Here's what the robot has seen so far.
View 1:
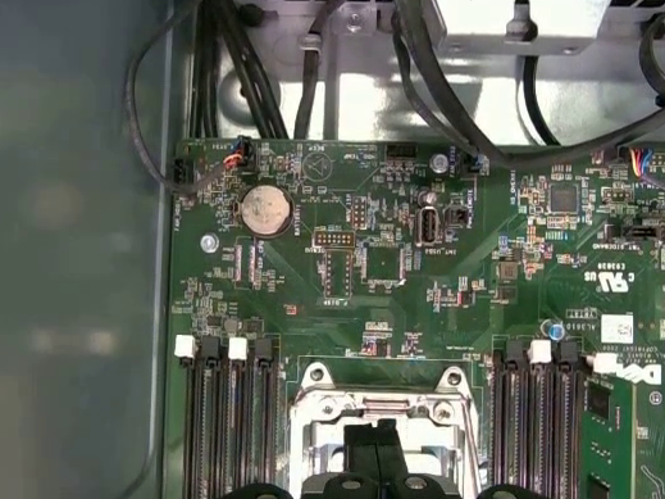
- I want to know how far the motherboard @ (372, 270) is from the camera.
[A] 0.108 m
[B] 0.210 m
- [B] 0.210 m
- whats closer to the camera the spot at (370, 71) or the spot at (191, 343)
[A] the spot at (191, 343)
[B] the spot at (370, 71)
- [A] the spot at (191, 343)
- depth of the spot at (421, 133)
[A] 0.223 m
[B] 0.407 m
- [A] 0.223 m
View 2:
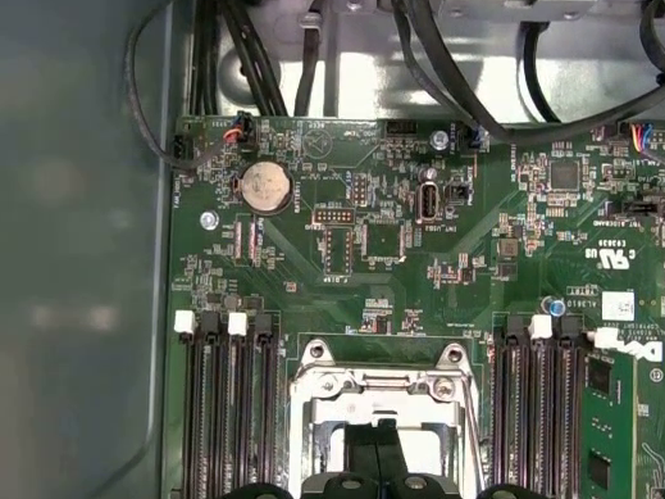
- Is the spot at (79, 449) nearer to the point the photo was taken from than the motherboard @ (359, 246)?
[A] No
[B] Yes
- [B] Yes
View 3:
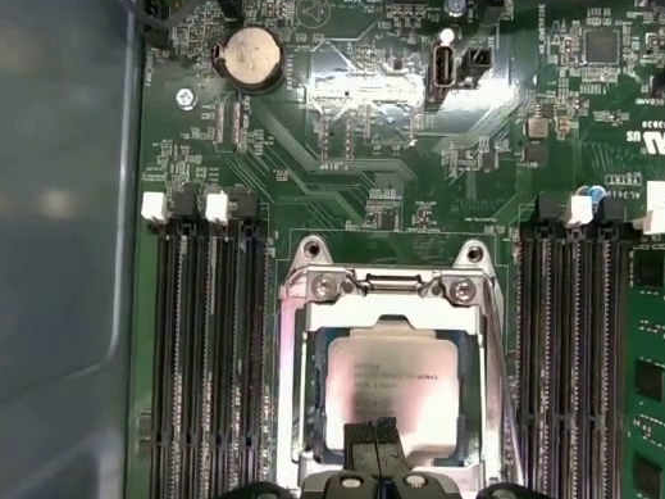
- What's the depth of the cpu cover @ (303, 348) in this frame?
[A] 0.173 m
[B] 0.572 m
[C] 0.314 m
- [A] 0.173 m
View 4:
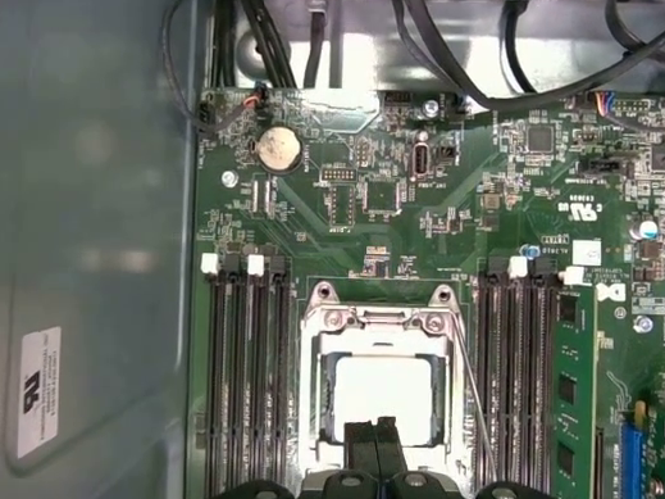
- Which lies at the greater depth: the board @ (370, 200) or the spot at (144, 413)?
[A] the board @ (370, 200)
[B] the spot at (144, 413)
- [A] the board @ (370, 200)
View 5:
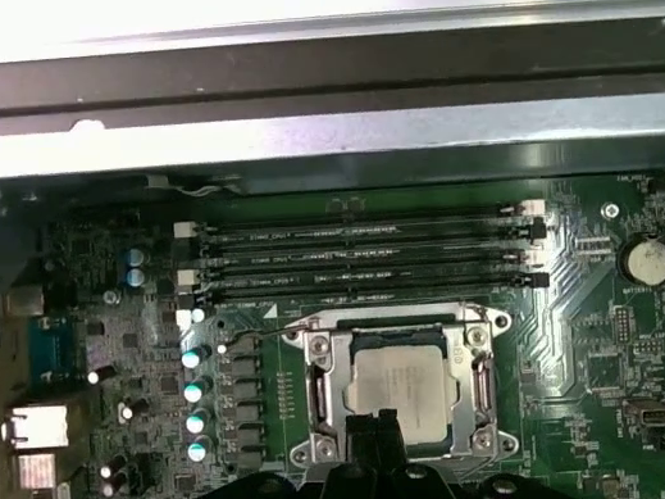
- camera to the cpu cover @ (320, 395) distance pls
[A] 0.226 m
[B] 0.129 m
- [A] 0.226 m
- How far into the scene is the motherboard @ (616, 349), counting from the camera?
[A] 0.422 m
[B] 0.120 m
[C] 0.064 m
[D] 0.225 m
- [D] 0.225 m
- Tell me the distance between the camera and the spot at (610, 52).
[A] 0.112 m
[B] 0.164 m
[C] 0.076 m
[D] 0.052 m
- [C] 0.076 m
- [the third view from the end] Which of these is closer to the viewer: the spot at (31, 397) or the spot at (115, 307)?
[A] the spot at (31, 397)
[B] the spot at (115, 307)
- [A] the spot at (31, 397)
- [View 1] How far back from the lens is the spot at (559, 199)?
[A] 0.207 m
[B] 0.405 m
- [A] 0.207 m
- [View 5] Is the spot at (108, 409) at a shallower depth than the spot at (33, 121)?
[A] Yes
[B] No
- [B] No
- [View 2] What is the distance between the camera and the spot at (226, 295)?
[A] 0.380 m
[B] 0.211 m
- [B] 0.211 m
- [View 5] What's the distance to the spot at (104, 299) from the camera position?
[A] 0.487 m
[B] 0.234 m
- [B] 0.234 m
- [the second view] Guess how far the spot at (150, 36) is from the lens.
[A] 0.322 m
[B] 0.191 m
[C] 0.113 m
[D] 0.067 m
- [B] 0.191 m
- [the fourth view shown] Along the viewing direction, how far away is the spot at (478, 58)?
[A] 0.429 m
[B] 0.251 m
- [B] 0.251 m
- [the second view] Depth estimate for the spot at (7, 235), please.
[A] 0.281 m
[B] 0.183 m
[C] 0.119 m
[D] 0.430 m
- [C] 0.119 m
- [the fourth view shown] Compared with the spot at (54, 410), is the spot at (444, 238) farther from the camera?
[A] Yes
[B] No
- [A] Yes
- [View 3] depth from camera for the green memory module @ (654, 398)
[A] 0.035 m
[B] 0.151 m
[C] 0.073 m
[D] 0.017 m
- [B] 0.151 m
